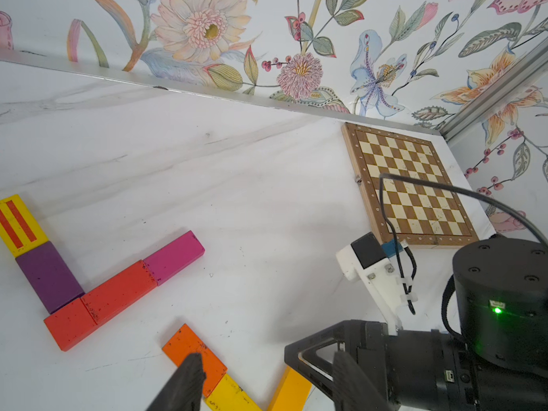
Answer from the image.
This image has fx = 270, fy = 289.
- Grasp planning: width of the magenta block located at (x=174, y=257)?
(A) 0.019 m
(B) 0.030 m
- (B)
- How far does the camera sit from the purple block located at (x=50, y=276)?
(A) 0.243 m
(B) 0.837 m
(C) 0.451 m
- (A)
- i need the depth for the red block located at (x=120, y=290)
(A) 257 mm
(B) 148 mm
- (A)
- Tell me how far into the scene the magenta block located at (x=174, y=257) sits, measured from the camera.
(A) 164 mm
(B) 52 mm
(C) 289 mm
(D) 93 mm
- (C)
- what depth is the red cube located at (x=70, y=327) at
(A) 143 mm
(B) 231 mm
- (B)
